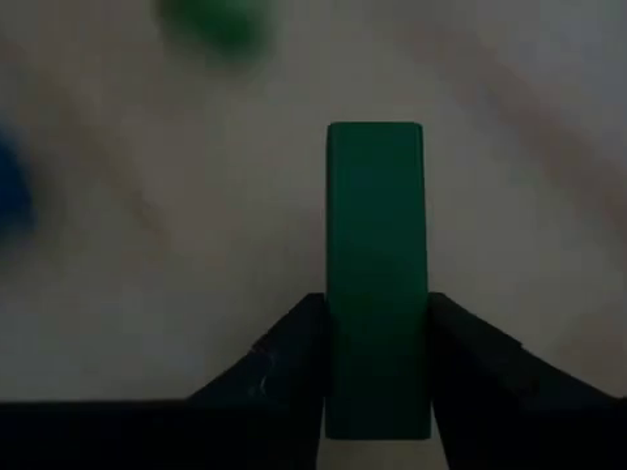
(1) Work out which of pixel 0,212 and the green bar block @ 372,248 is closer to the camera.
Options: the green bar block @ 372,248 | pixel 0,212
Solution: the green bar block @ 372,248
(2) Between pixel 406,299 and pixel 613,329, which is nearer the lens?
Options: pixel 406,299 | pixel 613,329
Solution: pixel 406,299
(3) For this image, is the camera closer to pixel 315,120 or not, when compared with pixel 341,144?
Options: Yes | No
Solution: No
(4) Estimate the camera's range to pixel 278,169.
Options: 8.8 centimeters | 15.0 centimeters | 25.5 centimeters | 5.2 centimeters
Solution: 15.0 centimeters
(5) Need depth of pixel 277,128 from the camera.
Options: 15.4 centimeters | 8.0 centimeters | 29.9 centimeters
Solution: 15.4 centimeters
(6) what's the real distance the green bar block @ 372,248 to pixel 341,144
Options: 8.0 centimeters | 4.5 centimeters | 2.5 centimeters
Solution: 2.5 centimeters
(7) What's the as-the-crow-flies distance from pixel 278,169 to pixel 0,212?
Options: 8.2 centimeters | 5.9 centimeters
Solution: 8.2 centimeters
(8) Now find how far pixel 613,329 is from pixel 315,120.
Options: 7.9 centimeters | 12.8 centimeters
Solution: 12.8 centimeters
